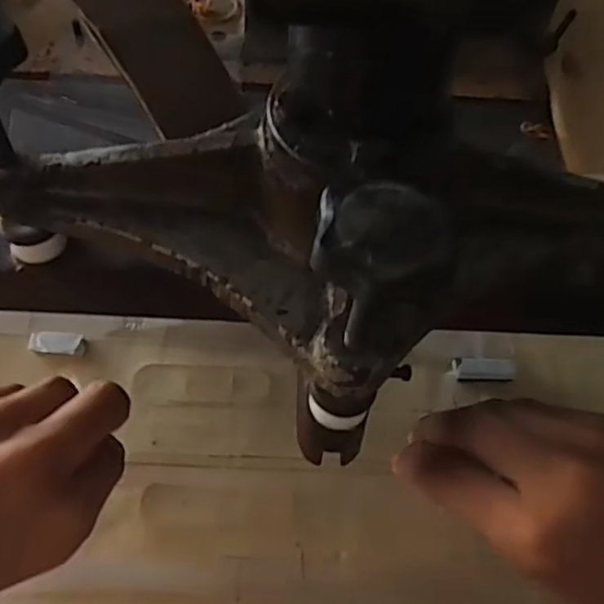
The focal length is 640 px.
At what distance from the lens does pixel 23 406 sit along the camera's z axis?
212 millimetres

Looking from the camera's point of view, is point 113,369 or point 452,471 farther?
point 113,369

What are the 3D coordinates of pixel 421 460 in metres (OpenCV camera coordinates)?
(0.047, 0.063, 0.254)

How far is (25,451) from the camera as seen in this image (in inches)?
7.50

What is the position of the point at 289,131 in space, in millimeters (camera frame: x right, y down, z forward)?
(-4, -52, 196)

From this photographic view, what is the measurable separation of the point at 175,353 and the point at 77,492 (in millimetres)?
127

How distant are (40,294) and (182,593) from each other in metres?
0.138

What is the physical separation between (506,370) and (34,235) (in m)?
0.232

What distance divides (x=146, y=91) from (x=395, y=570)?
0.235 metres

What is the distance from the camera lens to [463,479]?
0.240 meters

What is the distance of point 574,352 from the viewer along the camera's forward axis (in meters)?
0.342

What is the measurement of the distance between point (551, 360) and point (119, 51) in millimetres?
260

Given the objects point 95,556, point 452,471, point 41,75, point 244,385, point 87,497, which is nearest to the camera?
point 87,497

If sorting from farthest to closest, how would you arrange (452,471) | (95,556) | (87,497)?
(95,556) > (452,471) > (87,497)

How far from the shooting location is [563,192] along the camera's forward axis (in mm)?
228

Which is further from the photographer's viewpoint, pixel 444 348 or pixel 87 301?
pixel 444 348

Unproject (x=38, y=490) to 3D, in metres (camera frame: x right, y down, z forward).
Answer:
(-0.078, 0.056, 0.191)

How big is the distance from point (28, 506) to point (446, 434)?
15.1 cm

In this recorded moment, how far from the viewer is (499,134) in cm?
43.8

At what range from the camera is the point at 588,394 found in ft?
1.070

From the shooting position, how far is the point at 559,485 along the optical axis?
211 mm

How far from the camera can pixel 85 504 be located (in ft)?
0.700

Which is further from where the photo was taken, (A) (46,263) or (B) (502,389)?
(B) (502,389)
